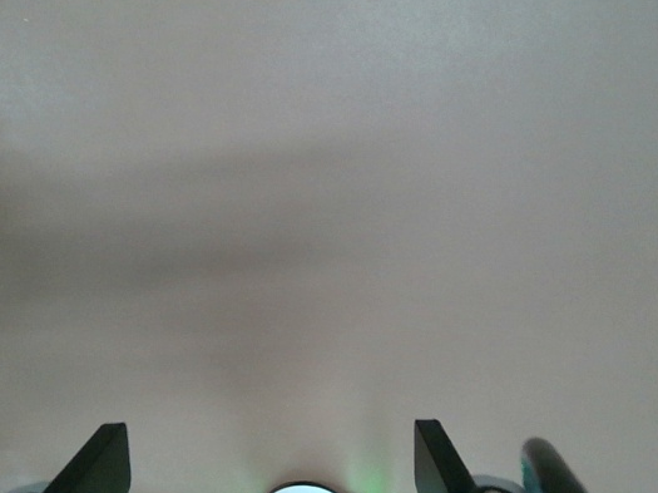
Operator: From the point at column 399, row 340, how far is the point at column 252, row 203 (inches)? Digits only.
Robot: 10.3
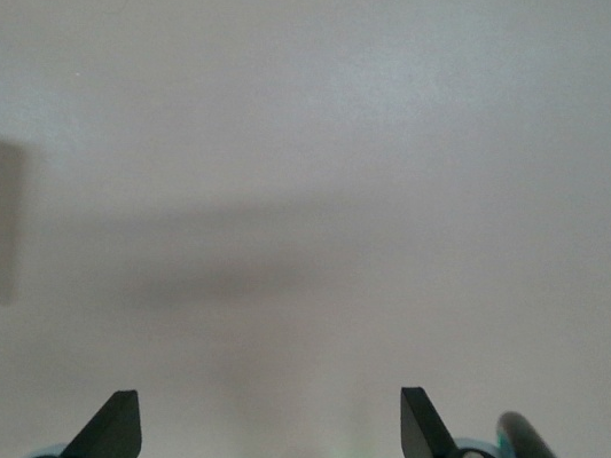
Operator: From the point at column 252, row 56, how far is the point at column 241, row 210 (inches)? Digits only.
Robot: 8.2
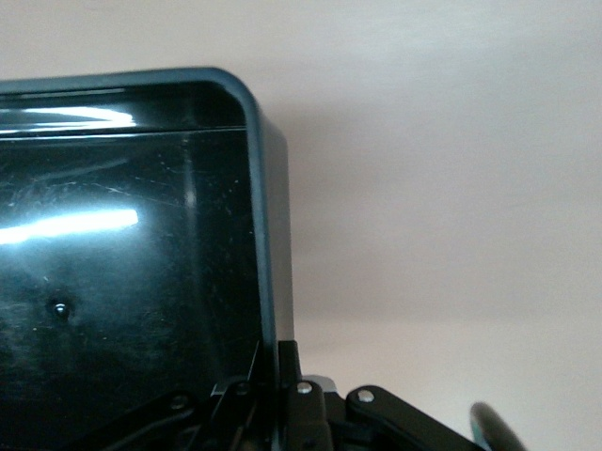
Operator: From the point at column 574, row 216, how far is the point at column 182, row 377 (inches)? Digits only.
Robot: 14.5
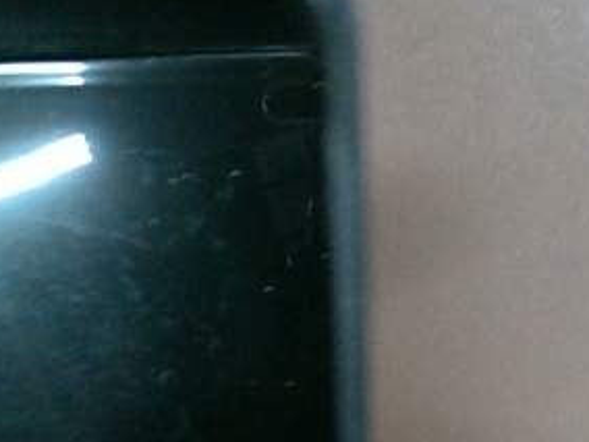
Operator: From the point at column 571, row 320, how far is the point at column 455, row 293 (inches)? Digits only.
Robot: 1.2
